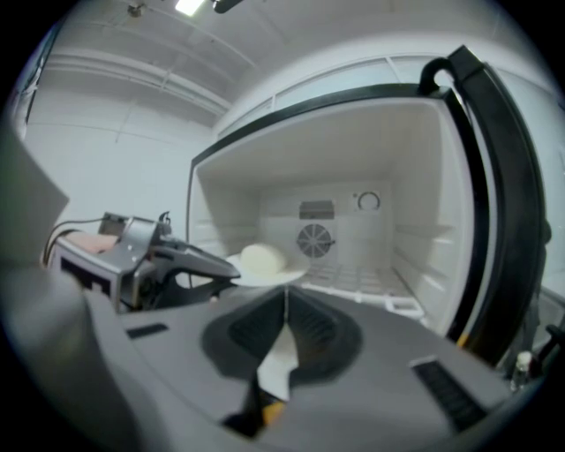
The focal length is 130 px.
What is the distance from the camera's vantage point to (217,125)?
1.65 meters

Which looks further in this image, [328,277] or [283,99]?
[283,99]

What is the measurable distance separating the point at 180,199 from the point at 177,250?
186.4cm

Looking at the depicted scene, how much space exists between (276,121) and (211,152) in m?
0.13

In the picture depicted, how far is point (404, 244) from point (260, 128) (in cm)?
25.9

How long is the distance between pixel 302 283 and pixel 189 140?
233.9cm

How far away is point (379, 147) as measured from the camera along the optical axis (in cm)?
13.2

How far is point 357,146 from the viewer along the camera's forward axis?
0.462ft

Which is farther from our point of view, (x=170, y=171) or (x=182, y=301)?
(x=170, y=171)

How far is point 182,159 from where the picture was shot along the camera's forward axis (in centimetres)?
146.1

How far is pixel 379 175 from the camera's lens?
21.0 cm

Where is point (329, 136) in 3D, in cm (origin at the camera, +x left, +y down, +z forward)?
(-5.0, -9.7, 12.9)

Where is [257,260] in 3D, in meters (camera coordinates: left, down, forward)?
(0.042, 0.058, 0.194)

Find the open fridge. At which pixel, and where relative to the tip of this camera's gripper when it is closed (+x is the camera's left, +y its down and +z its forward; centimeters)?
(353, 230), offset (-15.3, -3.6, 15.8)

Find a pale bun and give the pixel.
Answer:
(262, 259)

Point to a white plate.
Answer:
[272, 280]

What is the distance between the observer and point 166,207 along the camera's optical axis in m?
1.33

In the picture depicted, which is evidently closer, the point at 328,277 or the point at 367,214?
the point at 328,277

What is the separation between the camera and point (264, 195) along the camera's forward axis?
0.38 metres

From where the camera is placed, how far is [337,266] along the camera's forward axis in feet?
0.86
